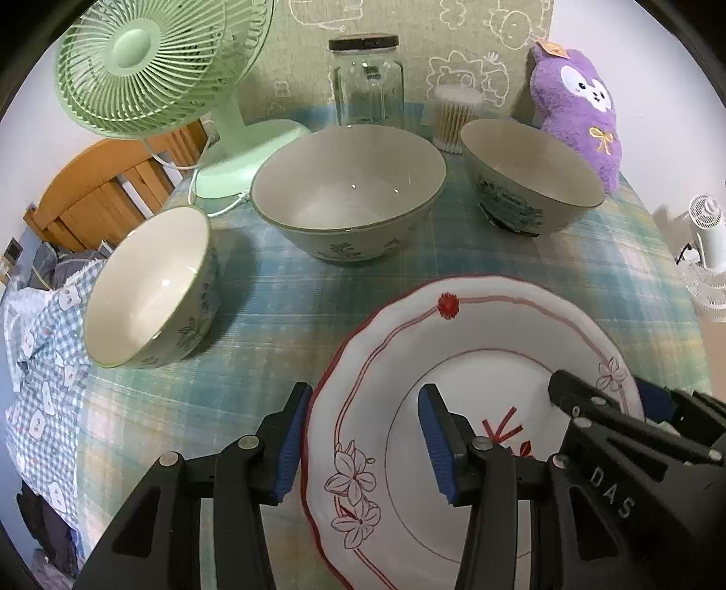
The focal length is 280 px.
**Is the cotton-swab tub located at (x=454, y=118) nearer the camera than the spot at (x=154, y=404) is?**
Nope

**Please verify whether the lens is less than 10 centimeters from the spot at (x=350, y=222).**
Nope

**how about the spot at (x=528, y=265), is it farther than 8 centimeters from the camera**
Yep

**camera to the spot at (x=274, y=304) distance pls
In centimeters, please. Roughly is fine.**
20

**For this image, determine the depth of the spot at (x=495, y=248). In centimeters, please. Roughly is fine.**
21

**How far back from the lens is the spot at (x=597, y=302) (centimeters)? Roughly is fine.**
18

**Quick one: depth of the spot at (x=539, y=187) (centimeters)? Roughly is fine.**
20

